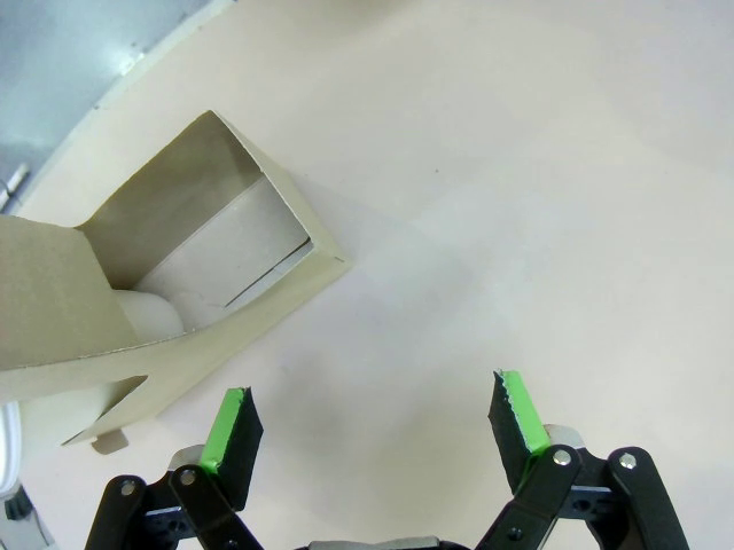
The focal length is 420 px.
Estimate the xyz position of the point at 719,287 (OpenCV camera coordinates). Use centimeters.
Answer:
(24.4, 0.4, 21.3)

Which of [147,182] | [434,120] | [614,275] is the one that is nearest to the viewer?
[147,182]

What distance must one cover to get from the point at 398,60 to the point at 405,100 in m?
0.034

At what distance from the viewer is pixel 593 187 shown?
9.11 inches

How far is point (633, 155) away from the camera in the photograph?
9.03 inches

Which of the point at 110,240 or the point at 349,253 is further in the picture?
the point at 349,253

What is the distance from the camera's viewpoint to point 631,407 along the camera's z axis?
21.6 cm

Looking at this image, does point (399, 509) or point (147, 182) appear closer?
point (147, 182)

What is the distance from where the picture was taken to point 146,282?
0.262 meters

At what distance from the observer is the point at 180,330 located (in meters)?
0.246

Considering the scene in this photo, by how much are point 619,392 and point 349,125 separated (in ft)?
0.791

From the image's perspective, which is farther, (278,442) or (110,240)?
(278,442)

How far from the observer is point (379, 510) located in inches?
9.04

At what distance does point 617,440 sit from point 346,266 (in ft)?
0.664

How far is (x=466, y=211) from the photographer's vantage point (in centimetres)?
24.1

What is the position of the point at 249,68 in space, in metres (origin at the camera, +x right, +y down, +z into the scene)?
(-0.086, -0.157, 0.270)

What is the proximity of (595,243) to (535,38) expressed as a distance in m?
0.153

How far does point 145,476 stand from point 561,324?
11.89 inches

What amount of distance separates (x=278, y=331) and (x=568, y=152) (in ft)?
0.704

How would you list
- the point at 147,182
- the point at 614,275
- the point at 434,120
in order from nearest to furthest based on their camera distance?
the point at 147,182
the point at 614,275
the point at 434,120

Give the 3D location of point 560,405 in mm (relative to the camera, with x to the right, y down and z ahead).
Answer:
(115, 74, 222)

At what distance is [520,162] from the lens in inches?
9.41

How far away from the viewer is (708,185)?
0.720 ft
